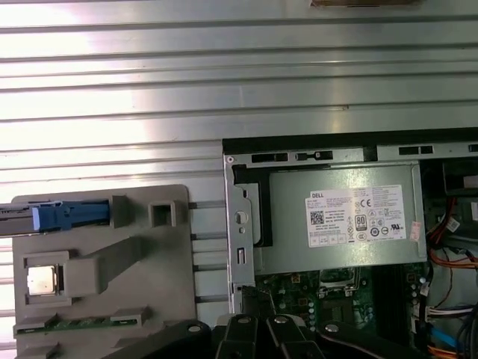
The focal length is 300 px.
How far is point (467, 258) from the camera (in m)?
0.338
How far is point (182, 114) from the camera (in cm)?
38.0
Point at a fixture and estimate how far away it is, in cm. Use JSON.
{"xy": [150, 300], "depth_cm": 36.2}
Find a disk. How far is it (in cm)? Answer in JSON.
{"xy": [68, 217], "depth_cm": 24.5}
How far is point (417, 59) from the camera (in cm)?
39.8
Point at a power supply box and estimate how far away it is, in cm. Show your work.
Location: (336, 225)
Opposite edges: (333, 168), (341, 267)
Apparent span = sqrt((341 - 333)^2 + (267 - 168)^2) = 99 px
Physical span ≈ 7.5 cm
Distance = focal length * physical span / apparent span = 300 * 7.5 / 99 = 22.7 cm
